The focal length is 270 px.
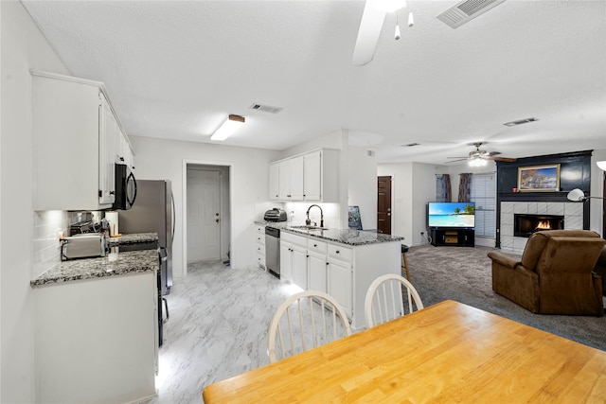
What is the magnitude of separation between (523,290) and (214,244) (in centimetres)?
537

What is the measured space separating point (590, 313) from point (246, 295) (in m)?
4.18

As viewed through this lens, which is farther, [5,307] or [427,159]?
[427,159]

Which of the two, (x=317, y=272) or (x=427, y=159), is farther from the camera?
(x=427, y=159)

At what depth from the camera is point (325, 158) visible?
3.93 m

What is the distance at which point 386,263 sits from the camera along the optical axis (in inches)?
120

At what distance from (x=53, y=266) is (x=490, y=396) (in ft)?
8.51

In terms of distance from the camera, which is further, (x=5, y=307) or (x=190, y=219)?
(x=190, y=219)

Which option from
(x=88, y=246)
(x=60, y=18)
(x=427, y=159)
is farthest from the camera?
(x=427, y=159)

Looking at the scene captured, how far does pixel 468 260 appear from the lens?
5.89 metres

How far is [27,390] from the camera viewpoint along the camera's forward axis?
149cm

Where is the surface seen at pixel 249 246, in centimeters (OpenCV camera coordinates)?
(-107, 89, 535)

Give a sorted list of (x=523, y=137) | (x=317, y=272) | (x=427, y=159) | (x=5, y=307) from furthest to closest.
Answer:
1. (x=427, y=159)
2. (x=523, y=137)
3. (x=317, y=272)
4. (x=5, y=307)

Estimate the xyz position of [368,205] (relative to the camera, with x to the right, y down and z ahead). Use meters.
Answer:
(1.34, 0.08, 5.48)

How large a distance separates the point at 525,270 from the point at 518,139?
8.39 ft

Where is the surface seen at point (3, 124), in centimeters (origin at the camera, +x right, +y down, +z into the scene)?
(-144, -37, 129)

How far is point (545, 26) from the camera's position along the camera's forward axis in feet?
5.41

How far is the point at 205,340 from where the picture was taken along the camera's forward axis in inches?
102

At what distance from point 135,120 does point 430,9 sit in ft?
11.8

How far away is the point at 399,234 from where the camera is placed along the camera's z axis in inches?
313

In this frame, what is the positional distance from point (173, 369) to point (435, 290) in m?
3.50

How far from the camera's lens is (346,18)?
5.10 ft

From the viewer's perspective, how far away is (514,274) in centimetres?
351
